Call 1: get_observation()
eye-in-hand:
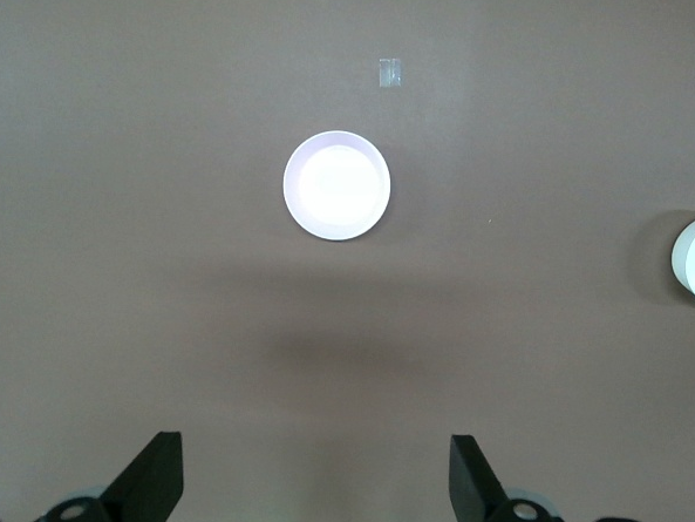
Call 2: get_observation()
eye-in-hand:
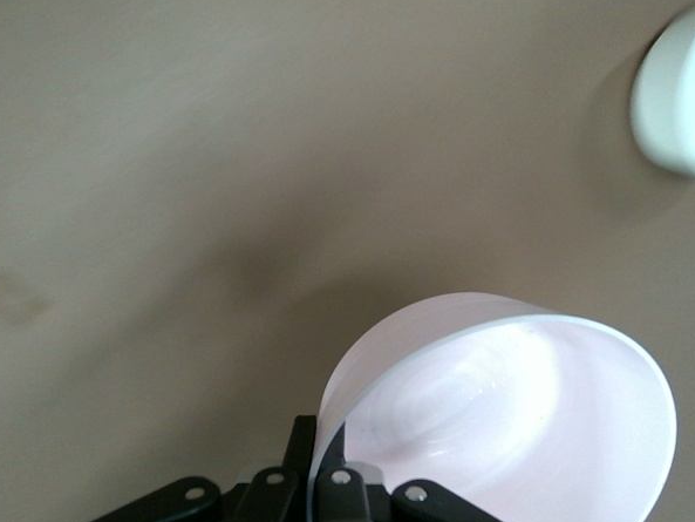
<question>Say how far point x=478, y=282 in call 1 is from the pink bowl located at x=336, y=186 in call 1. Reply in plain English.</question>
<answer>Point x=478, y=282 in call 1 and the pink bowl located at x=336, y=186 in call 1 sit about 21.2 cm from each other.</answer>
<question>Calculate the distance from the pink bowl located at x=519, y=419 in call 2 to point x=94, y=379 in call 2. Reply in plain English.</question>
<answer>The 3D distance between the pink bowl located at x=519, y=419 in call 2 and point x=94, y=379 in call 2 comes to 22.4 cm.</answer>
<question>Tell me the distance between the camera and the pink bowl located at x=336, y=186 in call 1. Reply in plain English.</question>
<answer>The z-distance from the camera to the pink bowl located at x=336, y=186 in call 1 is 54.3 cm.</answer>
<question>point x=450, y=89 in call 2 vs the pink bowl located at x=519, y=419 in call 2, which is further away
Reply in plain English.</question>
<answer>Between the pink bowl located at x=519, y=419 in call 2 and point x=450, y=89 in call 2, the one that lies farther from the camera is point x=450, y=89 in call 2.</answer>
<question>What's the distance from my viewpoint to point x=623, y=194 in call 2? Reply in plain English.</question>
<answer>The camera sees point x=623, y=194 in call 2 at a depth of 32.1 cm.</answer>
